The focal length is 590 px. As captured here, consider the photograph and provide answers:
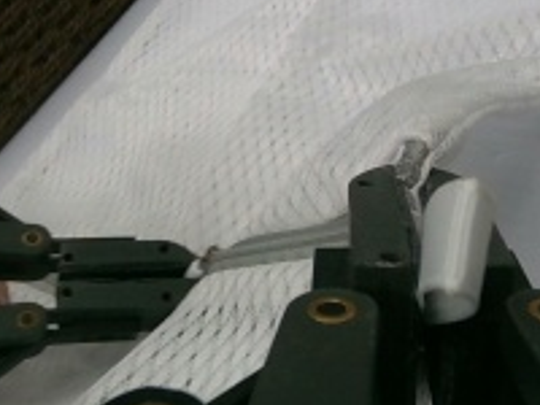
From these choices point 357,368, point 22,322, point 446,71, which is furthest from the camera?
point 446,71

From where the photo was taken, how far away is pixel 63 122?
341 mm

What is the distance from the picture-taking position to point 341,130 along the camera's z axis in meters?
0.20

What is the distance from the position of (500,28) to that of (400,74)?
42 millimetres

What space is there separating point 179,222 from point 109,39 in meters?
0.19

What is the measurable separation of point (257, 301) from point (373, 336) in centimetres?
10.2

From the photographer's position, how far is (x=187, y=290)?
0.19 m

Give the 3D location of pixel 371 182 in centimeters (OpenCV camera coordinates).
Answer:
(1.9, -0.4, 10.5)

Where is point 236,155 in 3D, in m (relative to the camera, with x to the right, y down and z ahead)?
(-0.013, -0.020, 0.248)

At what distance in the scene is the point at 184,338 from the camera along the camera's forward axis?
0.17 meters

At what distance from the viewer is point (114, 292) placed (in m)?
0.18

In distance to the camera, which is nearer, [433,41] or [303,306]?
[303,306]

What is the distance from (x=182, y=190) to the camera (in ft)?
0.83

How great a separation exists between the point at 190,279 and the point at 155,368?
3.2 centimetres

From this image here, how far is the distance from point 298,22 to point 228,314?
0.556ft

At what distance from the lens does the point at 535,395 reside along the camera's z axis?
5.8cm

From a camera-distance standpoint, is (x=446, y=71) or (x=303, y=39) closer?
(x=446, y=71)

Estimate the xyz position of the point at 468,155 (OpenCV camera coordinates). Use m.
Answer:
(0.067, -0.016, 0.191)

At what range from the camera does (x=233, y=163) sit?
246 millimetres

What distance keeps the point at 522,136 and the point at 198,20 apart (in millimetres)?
217

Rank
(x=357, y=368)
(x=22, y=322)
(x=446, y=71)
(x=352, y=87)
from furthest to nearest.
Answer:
(x=352, y=87)
(x=446, y=71)
(x=22, y=322)
(x=357, y=368)

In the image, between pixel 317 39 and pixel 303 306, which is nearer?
pixel 303 306

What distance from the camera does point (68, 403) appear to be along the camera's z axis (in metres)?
0.20
